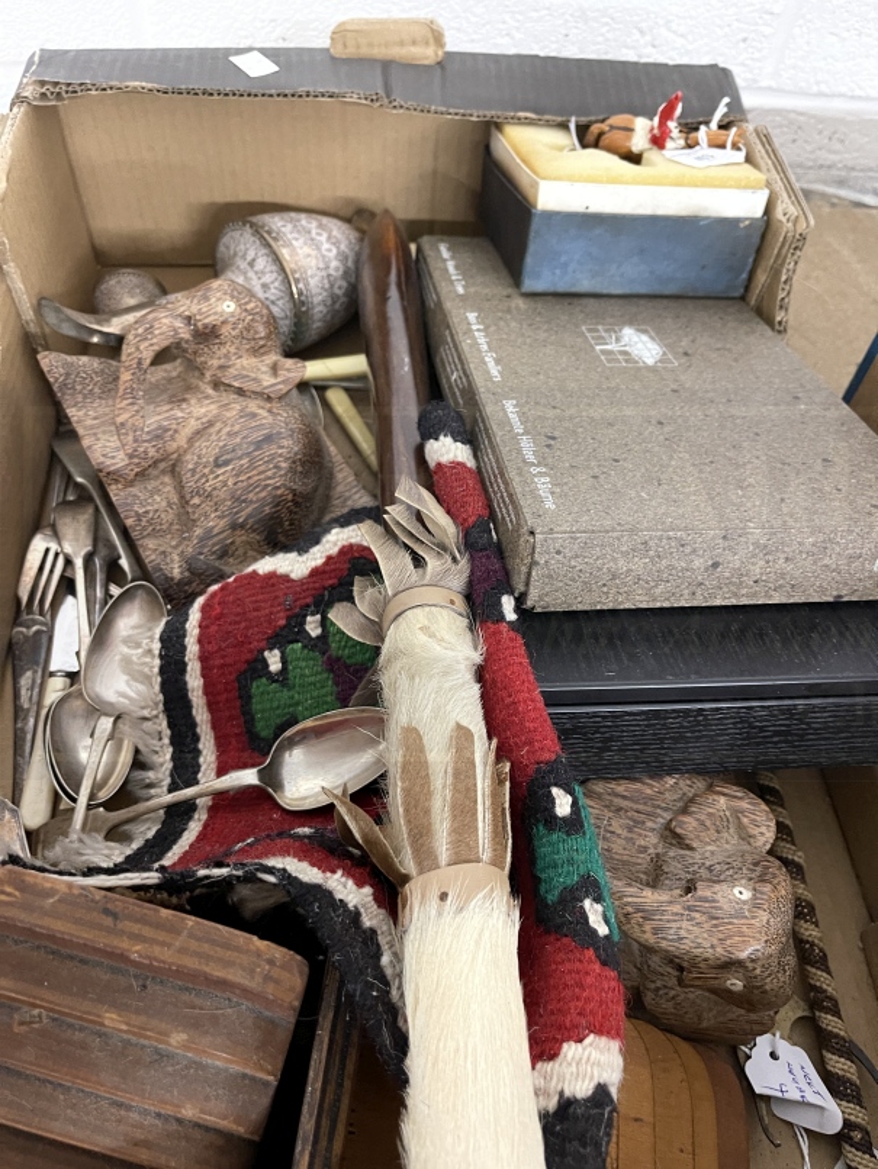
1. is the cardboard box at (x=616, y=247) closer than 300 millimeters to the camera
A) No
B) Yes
A
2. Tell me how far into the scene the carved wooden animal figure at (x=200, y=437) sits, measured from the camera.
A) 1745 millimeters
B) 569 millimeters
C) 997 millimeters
B
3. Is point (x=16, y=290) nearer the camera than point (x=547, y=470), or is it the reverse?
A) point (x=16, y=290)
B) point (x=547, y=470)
B
